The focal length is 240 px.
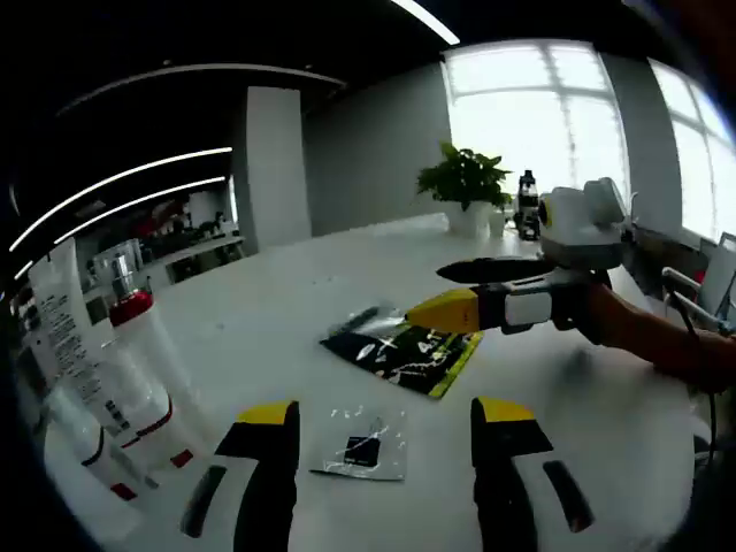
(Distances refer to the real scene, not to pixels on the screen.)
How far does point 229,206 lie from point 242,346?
480.4 centimetres

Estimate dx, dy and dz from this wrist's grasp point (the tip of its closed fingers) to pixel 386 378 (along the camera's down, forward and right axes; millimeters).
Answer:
(28, 85, 9)

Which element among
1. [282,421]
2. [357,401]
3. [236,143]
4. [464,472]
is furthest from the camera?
[236,143]

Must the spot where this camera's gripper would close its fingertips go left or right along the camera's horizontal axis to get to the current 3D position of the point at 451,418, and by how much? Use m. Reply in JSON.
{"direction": "right", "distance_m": 0.056}

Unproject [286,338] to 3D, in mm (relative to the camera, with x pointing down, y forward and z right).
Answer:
(60, 289, -117)

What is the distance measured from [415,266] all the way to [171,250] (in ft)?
12.835

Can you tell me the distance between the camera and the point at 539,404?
15.1cm

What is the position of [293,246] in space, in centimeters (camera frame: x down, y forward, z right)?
(-17.9, 93.2, -34.7)

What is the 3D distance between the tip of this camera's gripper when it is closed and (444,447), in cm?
7.4

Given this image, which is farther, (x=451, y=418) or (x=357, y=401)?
(x=357, y=401)

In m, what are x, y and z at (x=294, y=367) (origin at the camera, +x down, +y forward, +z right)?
(0.079, 0.234, -0.088)

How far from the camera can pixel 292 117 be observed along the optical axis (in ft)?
7.249

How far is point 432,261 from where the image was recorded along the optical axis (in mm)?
540

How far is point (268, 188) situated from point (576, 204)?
2.739 metres

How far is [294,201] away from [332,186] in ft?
2.581

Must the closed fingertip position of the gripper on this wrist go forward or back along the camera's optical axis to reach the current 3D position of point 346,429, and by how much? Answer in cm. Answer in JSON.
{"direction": "forward", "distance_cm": 3.6}

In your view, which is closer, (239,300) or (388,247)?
(239,300)

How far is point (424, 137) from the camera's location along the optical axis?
2140 mm

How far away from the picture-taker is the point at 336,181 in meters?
3.063

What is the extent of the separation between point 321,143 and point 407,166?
1541mm

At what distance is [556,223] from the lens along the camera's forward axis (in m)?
0.145

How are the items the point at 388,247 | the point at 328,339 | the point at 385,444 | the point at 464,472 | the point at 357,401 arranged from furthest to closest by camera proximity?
the point at 388,247 → the point at 328,339 → the point at 357,401 → the point at 385,444 → the point at 464,472

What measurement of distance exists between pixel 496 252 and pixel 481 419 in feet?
1.938

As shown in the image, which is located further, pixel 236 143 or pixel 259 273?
pixel 236 143

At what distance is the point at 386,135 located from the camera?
2.390m

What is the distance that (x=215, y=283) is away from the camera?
0.570 metres

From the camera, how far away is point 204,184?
3368mm
